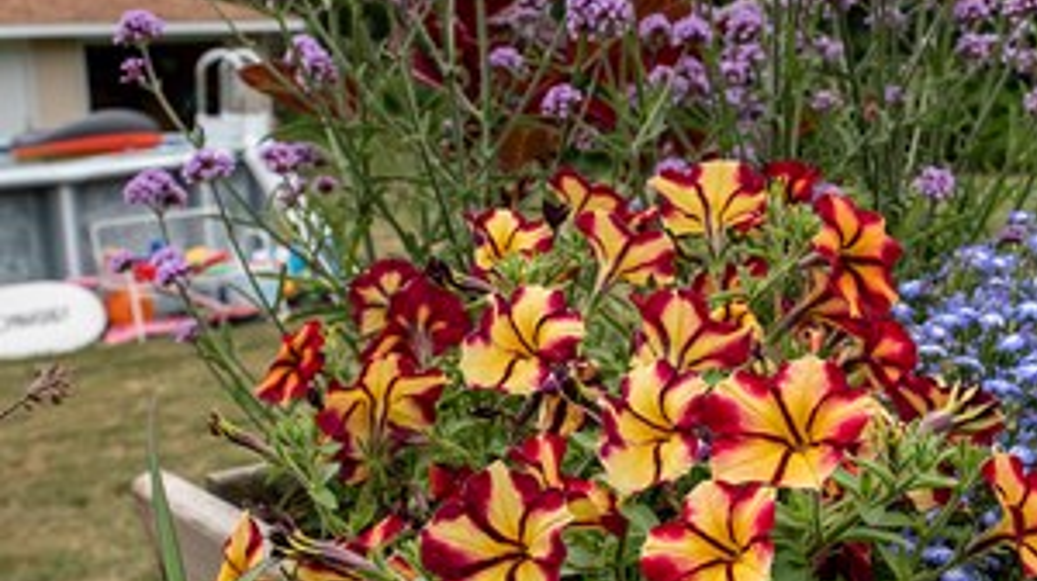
Question: Report the depth value at the petunia bloom at (786, 423). In centimetres, please. A rough figure will do.
Answer: 104

Question: What's the minimum gripper opening that fits around the petunia bloom at (786, 423)? In centimetres, please. A rough figure will do.
Answer: 6

